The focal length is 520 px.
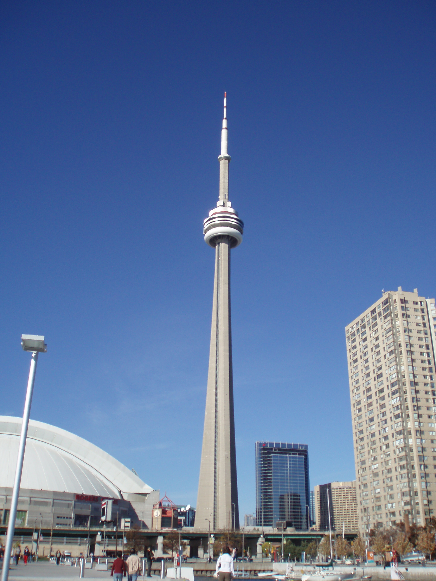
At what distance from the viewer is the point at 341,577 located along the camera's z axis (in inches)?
1709

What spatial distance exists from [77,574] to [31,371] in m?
17.1

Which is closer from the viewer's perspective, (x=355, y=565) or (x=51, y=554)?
(x=355, y=565)

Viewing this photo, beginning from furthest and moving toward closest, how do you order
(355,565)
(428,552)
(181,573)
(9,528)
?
(428,552)
(355,565)
(181,573)
(9,528)

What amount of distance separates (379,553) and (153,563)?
1406 inches

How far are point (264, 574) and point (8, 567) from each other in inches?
2027

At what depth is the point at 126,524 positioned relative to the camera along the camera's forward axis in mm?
33188

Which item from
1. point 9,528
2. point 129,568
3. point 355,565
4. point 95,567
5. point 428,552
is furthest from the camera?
point 428,552

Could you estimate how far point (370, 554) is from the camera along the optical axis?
230 feet

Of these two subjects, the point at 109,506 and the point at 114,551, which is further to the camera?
the point at 114,551

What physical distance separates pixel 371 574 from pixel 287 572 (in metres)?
11.1

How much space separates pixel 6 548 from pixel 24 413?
404cm

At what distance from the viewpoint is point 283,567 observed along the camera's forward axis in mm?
65375

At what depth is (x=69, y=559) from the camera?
60094 millimetres

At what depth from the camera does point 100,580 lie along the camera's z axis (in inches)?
984

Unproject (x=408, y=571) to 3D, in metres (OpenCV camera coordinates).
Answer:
(15.29, 22.53, 41.69)

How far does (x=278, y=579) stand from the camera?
5238 cm

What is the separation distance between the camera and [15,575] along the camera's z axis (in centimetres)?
2556

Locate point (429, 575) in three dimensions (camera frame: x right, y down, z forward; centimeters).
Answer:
(1616, 2183, 3978)

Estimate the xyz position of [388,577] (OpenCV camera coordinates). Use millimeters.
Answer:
(14180, 23857, 43188)

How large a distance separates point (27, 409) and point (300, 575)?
49249 mm

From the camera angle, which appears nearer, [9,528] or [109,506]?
[9,528]

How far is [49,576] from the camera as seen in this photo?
25.4 m
